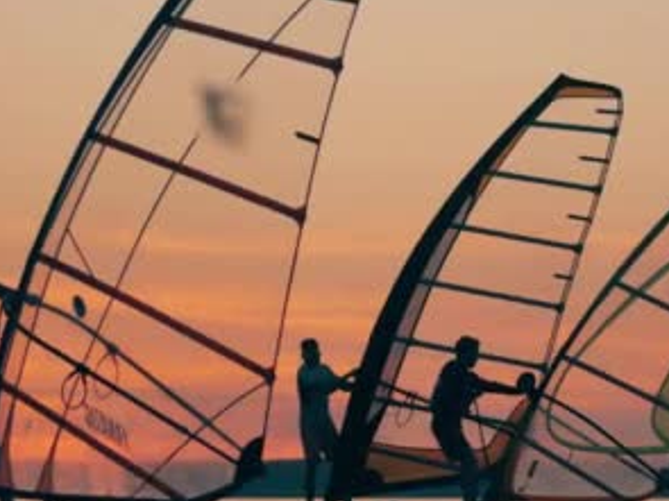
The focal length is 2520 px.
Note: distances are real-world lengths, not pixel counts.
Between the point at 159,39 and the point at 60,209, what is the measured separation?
131cm

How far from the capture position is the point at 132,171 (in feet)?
53.7

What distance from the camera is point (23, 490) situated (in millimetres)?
16788

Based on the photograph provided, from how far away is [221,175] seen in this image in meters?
16.1

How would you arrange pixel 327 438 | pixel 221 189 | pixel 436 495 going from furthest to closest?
pixel 436 495, pixel 327 438, pixel 221 189

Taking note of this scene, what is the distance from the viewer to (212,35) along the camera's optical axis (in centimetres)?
1633

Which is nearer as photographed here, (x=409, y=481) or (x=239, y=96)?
(x=239, y=96)

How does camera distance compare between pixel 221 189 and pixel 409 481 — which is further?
pixel 409 481

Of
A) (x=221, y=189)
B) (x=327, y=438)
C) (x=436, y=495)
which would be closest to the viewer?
(x=221, y=189)

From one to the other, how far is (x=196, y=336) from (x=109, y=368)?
2.17 ft

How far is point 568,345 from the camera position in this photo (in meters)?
22.3

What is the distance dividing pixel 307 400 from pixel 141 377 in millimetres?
4951

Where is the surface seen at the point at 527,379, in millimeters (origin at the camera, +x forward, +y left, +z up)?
(21772, -1672, -1122)

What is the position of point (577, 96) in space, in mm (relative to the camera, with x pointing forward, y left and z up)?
(21618, -2089, 1329)

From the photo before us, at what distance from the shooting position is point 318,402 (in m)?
21.3

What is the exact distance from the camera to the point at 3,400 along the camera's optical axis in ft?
55.3

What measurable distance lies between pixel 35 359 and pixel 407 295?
18.2 ft

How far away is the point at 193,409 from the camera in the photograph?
1647cm

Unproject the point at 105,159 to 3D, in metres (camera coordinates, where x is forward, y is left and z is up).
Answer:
(16.53, 1.49, 0.59)

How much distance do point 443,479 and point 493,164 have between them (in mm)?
2758

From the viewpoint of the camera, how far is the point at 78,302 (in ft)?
54.4

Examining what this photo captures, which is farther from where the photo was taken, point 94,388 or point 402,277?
point 402,277

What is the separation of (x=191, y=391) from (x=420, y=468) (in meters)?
5.49
